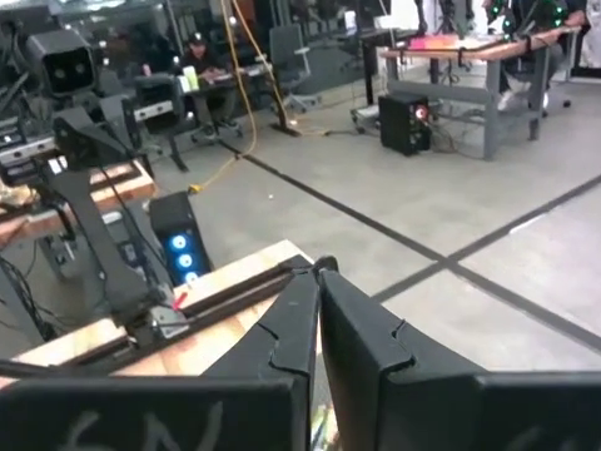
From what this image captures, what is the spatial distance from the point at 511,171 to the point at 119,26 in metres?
4.05

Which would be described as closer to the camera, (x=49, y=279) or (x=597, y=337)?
(x=597, y=337)

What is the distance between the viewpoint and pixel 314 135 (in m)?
4.73

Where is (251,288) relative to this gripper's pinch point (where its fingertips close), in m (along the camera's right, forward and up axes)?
(-0.116, 0.791, -0.121)

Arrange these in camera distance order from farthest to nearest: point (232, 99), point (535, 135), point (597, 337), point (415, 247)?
point (232, 99) → point (535, 135) → point (415, 247) → point (597, 337)

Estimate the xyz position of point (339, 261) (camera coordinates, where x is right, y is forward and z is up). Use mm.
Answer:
(233, 2469, -214)

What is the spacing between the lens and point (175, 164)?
15.134ft

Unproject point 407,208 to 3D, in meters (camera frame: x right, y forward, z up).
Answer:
(0.748, 2.908, 0.119)

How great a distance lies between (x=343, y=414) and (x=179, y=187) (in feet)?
13.47

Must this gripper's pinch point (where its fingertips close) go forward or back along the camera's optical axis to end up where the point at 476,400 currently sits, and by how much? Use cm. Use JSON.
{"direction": "back", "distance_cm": 7.3}

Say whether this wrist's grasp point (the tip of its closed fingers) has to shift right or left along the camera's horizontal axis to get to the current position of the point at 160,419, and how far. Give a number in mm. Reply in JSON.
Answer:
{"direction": "left", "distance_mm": 18}

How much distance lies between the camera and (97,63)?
1.214ft

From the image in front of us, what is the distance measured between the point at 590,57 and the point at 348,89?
2.90 m

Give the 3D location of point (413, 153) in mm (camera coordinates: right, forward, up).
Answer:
(1022, 3746, 653)

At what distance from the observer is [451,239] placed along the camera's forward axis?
8.162 ft

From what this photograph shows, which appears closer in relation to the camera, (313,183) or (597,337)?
(597,337)

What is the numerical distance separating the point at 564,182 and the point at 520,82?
50.01 inches

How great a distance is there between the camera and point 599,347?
5.439 ft

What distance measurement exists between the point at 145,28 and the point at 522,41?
143.60 inches

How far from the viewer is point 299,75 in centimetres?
545.3

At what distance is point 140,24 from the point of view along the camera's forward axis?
430.5 cm

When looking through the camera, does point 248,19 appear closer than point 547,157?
No

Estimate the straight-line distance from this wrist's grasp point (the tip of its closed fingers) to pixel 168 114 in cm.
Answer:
37.2

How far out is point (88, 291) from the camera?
2.42 metres

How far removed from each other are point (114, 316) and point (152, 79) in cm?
49.6

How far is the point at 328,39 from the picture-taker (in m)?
5.45

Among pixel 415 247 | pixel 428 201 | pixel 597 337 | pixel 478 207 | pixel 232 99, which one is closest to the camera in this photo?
pixel 597 337
